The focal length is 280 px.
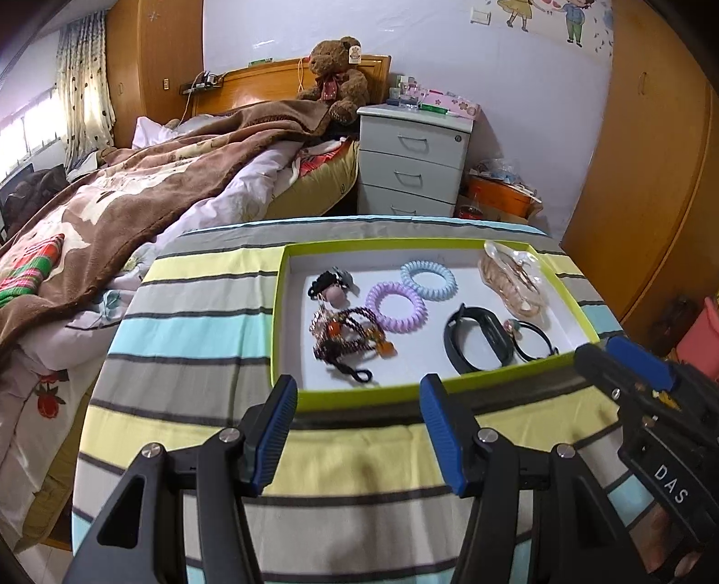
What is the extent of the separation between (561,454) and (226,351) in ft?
0.73

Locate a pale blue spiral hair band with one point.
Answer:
(427, 277)

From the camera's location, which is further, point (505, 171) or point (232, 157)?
point (505, 171)

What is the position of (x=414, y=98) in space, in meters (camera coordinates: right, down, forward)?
(0.234, -0.830, 0.969)

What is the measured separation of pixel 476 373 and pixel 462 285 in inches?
5.08

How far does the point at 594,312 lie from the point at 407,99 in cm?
106.5

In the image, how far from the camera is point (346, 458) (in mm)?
152

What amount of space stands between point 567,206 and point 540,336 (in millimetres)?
1369

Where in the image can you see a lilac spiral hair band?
(395, 308)

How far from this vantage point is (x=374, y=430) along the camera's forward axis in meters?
0.17

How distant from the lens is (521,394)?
0.19m

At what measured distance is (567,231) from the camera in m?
1.15

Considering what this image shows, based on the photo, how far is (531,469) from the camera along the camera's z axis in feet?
0.19

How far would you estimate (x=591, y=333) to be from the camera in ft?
0.65

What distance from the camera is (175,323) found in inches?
8.69

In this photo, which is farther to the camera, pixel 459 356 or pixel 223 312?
pixel 223 312

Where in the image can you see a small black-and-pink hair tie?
[327,286]

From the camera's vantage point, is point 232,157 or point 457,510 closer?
point 457,510

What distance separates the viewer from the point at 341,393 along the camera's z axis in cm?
15.4

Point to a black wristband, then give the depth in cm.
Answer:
(477, 339), 22.4 cm

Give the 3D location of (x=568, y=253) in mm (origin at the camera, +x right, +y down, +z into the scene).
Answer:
(1037, -207, 1105)
